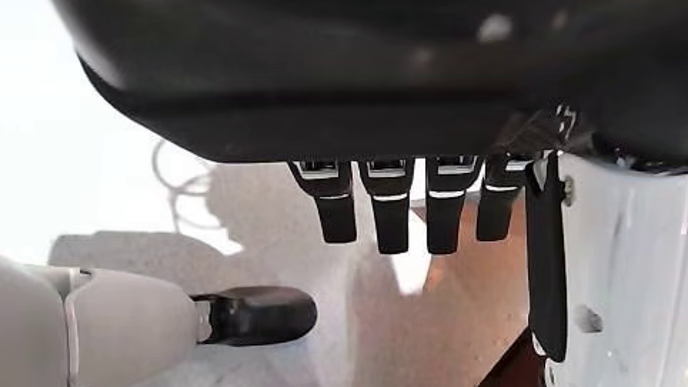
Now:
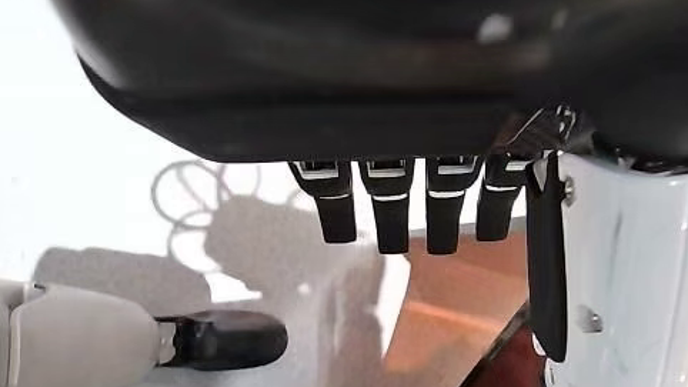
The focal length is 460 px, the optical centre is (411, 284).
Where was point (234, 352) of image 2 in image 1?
[267, 327]
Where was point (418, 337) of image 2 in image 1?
[444, 307]
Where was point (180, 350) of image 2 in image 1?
[216, 327]
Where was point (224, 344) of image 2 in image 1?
[257, 320]
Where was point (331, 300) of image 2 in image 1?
[356, 274]
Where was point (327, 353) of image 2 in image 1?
[355, 325]
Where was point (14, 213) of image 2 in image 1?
[39, 197]
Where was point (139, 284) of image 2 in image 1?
[168, 264]
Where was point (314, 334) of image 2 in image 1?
[342, 307]
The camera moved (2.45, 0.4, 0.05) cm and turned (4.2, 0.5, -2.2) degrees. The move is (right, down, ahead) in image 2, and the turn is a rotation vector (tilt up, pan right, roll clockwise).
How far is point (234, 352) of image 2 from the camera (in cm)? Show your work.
Same point in image 1: (267, 327)
Lens distortion: small
Without the rotation = (267, 327) rotated by (-4.2, -0.5, 2.2) degrees = (259, 356)
Parallax in x = 259 - 234 = 25 px
Pixels from centre = 259 - 411 = -152 px
Depth = (focal length * move right - pixels from centre * move ahead) / parallax = (460 * 2.45 - (-152) * 0.05) / 25 = (1127 - (-7.6)) / 25 = 1134.6 / 25 = 45.4 cm
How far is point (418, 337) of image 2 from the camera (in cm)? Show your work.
Same point in image 1: (444, 307)
Lens distortion: small
Without the rotation = (444, 307) rotated by (-4.2, -0.5, 2.2) degrees = (439, 342)
Parallax in x = 439 - 418 = 21 px
Pixels from centre = 439 - 411 = 28 px
Depth = (focal length * move right - pixels from centre * move ahead) / parallax = (460 * 2.45 - 28 * 0.05) / 21 = (1127 - 1.4) / 21 = 1125.6 / 21 = 53.6 cm
